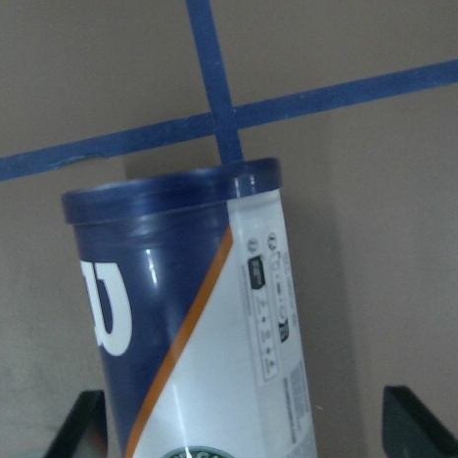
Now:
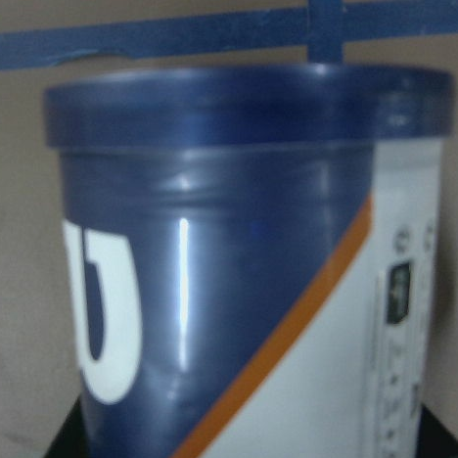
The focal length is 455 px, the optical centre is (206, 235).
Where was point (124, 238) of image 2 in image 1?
[115, 263]
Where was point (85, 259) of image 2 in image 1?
[96, 279]
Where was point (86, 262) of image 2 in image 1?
[97, 280]
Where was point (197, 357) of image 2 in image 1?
[156, 319]
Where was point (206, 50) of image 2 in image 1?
[152, 146]
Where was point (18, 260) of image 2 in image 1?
[46, 299]
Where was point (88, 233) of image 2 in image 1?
[96, 265]
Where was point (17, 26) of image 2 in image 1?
[31, 148]
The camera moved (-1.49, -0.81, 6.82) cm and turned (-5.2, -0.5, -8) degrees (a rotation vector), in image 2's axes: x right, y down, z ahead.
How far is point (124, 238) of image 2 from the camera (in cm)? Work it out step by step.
Match in image 1: (115, 263)
Lens distortion: small
Corrected for the turn = (115, 263) rotated by (5.2, 0.5, 8) degrees = (119, 209)
Parallax in y = 209 - 238 = -29 px
Pixels from centre = 209 - 235 = -26 px
Depth = (focal length * move down - pixels from centre * move ahead) / parallax = (455 * (-0.81) - (-26) * 6.82) / (-29) = (-368.55 - (-177.32)) / (-29) = -191.23 / (-29) = 6.6 cm
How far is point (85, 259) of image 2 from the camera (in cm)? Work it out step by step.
Match in image 1: (96, 279)
Lens distortion: small
Corrected for the turn = (96, 279) rotated by (5.2, 0.5, 8) degrees = (98, 222)
Parallax in y = 222 - 259 = -37 px
Pixels from centre = 222 - 235 = -13 px
Depth = (focal length * move down - pixels from centre * move ahead) / parallax = (455 * (-0.81) - (-13) * 6.82) / (-37) = (-368.55 - (-88.66)) / (-37) = -279.89 / (-37) = 7.6 cm
